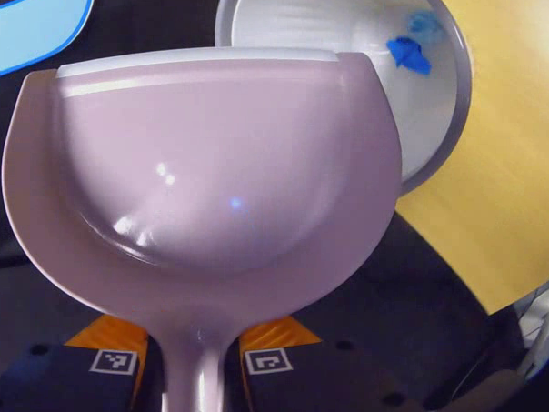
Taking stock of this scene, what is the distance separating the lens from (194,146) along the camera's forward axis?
0.132m

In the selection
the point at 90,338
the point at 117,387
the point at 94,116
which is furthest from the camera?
the point at 94,116

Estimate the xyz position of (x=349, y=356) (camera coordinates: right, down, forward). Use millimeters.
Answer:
(28, 54, 80)

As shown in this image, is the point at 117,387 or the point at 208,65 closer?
the point at 117,387

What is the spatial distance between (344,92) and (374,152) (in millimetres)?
40

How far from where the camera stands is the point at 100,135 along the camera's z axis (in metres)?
0.120

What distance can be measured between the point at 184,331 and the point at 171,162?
88 millimetres

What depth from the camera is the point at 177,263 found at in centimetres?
13.6

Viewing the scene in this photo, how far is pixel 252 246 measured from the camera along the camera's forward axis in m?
0.144

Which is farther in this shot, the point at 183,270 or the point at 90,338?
the point at 183,270

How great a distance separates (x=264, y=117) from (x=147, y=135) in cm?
5.8

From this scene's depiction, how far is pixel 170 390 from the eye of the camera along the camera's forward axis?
0.283ft

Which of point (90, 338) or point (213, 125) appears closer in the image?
point (90, 338)

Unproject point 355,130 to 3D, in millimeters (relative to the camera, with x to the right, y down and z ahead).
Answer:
(44, -42, 142)

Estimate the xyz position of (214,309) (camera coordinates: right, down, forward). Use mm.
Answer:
(-22, 49, 112)

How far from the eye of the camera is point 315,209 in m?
0.147

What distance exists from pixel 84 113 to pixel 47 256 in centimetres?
8.4

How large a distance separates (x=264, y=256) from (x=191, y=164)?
0.207 feet

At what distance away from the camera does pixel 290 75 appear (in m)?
0.134

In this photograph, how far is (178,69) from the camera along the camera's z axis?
0.397 ft

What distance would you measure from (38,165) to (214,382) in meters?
0.137

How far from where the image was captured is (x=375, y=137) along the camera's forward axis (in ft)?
0.446

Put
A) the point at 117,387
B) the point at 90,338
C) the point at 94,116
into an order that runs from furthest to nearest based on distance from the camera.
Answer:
the point at 94,116, the point at 90,338, the point at 117,387
